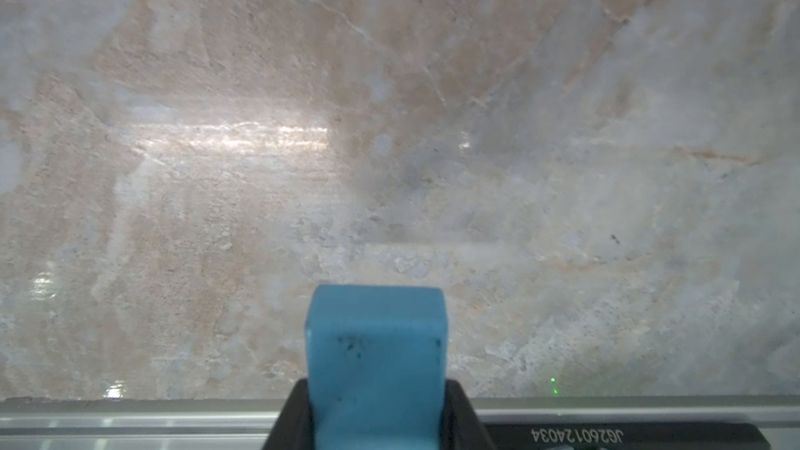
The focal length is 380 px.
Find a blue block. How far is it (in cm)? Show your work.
Pixel: (374, 331)
Opposite edges: (311, 405), (442, 405)
Size in pixels = 442 − 311 = 131 px
True size ≈ 2.7 cm
Distance = focal length × true size / size in pixels = 380 × 2.7 / 131 = 7.8 cm
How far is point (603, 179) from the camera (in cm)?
13.9
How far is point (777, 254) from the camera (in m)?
0.156
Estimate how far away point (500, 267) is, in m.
0.158
